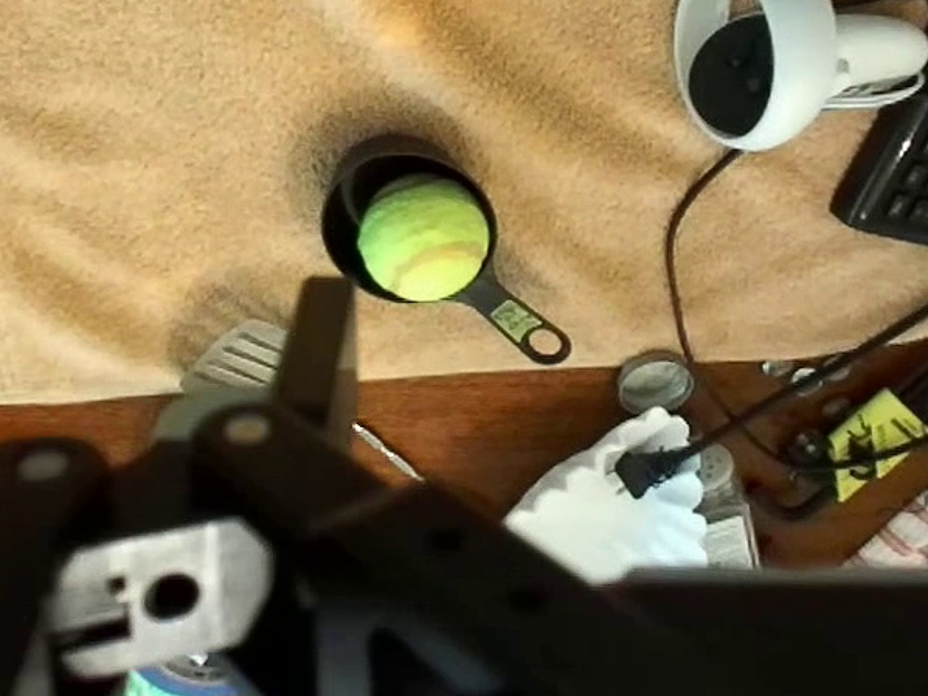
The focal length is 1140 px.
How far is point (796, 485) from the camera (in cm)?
72.0
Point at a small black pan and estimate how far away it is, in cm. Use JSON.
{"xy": [388, 159], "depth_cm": 56.0}
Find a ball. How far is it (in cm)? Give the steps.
Position in the image: (422, 233)
Edges: (357, 238), (488, 238)
Size in the image = 488 − 357 = 131 px
Actual size ≈ 6.3 cm
Depth = focal length × actual size ÷ size in the image = 1140 × 6.3 ÷ 131 = 54.8 cm
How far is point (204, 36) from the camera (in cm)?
53.4
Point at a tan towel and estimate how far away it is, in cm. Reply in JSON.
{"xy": [56, 24], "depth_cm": 52.4}
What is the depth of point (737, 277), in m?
0.640
